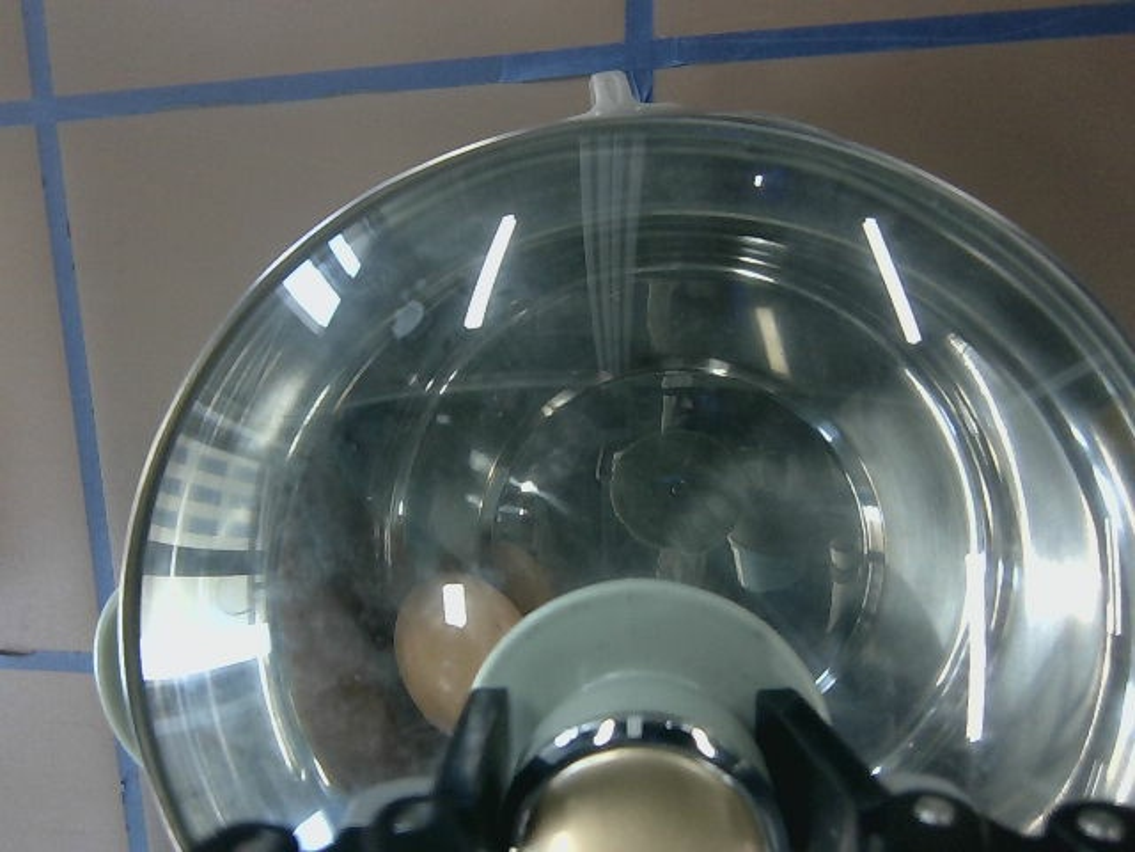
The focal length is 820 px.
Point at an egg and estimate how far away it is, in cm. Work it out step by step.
Pixel: (454, 616)
Edges: (410, 694), (480, 579)
Span in pixels = sqrt((480 - 410)**2 + (694 - 579)**2) = 135 px
Physical span ~ 4.0 cm
Depth = focal length * physical span / span in pixels = 820 * 4.0 / 135 = 24.3 cm
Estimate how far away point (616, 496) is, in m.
0.277
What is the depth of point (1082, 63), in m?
0.269
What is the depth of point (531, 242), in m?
0.210
